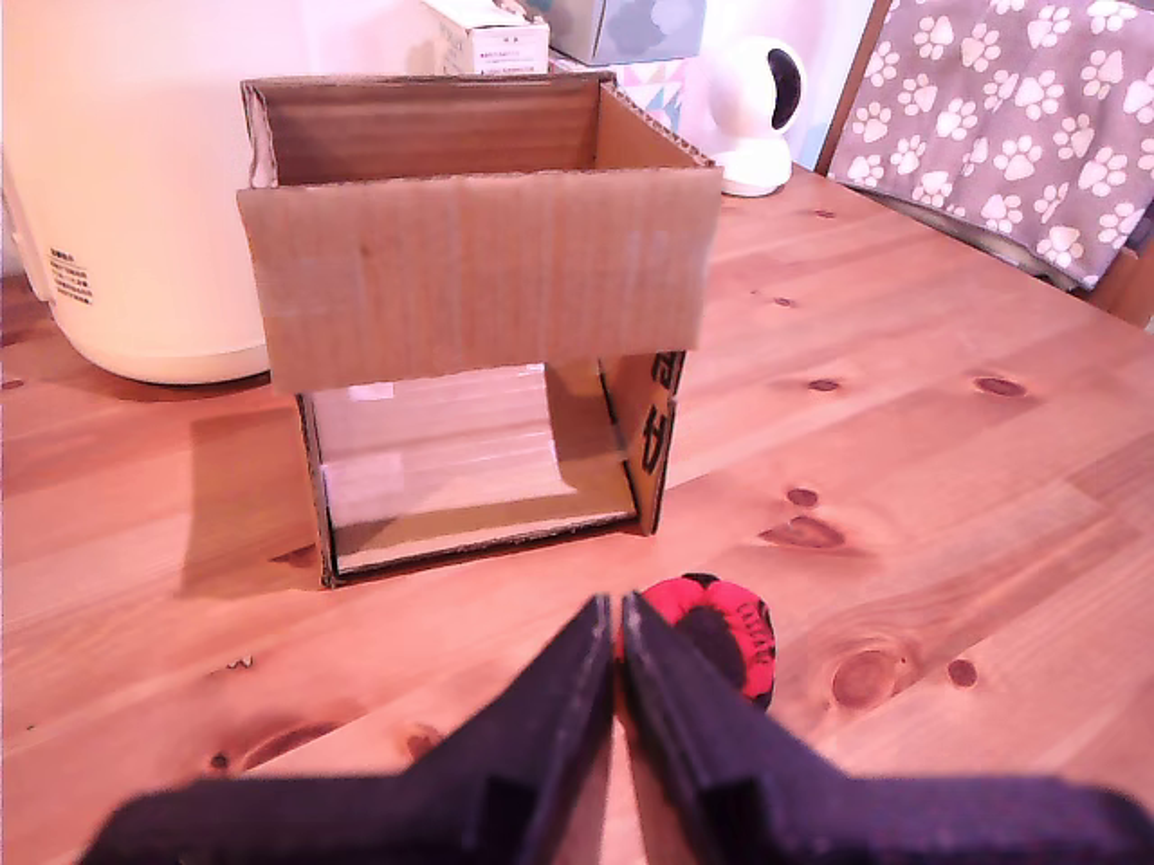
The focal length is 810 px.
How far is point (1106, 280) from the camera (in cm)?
58.4
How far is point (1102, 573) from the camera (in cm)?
37.1
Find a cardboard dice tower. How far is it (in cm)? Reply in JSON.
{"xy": [478, 247], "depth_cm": 24.1}
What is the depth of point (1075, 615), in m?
0.351
